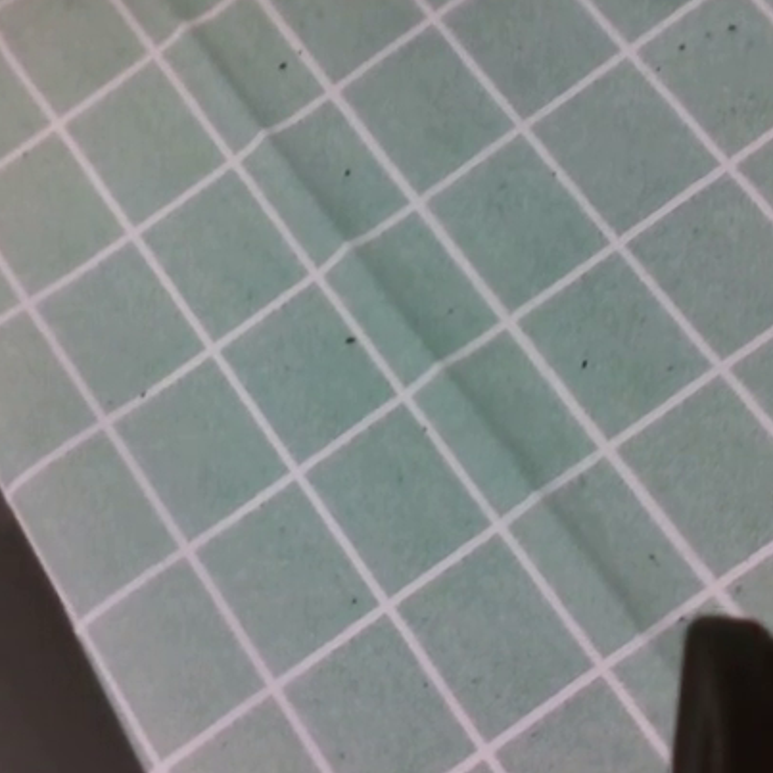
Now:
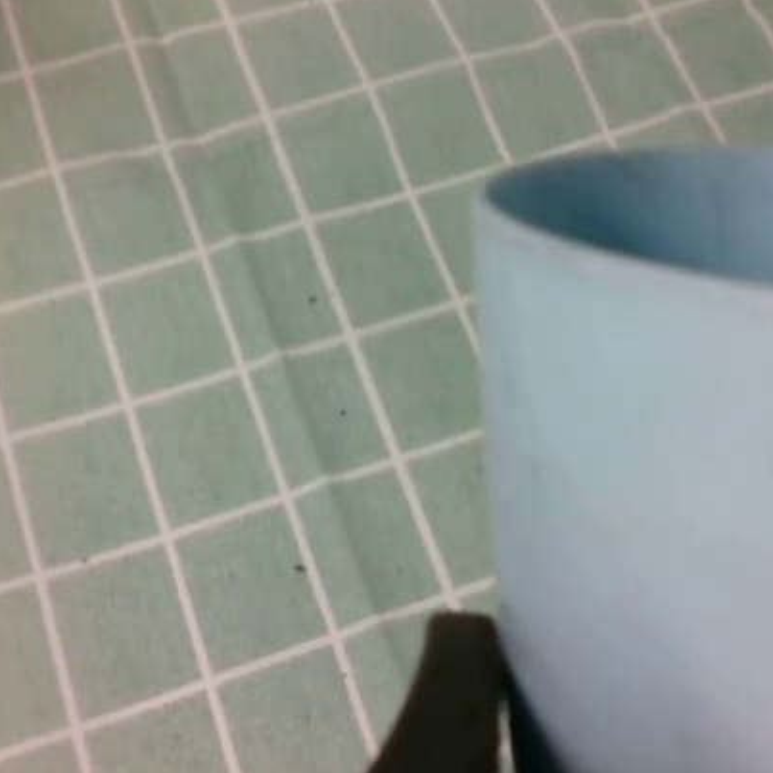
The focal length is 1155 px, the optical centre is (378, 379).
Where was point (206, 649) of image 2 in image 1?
[283, 443]
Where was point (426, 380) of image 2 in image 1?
[422, 111]
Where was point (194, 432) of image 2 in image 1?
[206, 239]
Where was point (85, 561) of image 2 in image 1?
[143, 395]
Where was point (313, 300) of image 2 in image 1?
[283, 65]
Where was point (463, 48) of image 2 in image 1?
out of view
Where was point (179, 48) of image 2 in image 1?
out of view
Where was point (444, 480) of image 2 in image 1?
[469, 210]
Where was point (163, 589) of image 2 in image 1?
[225, 400]
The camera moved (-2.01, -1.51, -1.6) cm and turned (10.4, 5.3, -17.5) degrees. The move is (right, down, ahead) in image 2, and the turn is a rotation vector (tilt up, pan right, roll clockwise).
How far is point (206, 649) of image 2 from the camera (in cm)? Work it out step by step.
In image 1: (283, 443)
Lens distortion: small
Corrected for the turn = (283, 443) rotated by (-10.4, -5.3, 17.5) degrees = (124, 607)
Parallax in x = 124 − 206 = -82 px
Pixels from centre = 124 − 378 = -254 px
Depth = (focal length × move right − pixels from centre × move ahead) / parallax = (1155 × (-2.01) − (-254) × (-1.6)) / (-82) = (-2321.55 − 406.4) / (-82) = -2727.95 / (-82) = 33.3 cm
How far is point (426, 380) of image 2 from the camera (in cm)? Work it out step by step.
In image 1: (422, 111)
Lens distortion: small
Corrected for the turn = (422, 111) rotated by (-10.4, -5.3, 17.5) degrees = (362, 331)
Parallax in x = 362 − 426 = -64 px
Pixels from centre = 362 − 378 = -16 px
Depth = (focal length × move right − pixels from centre × move ahead) / parallax = (1155 × (-2.01) − (-16) × (-1.6)) / (-64) = (-2321.55 − 25.6) / (-64) = -2347.15 / (-64) = 36.7 cm
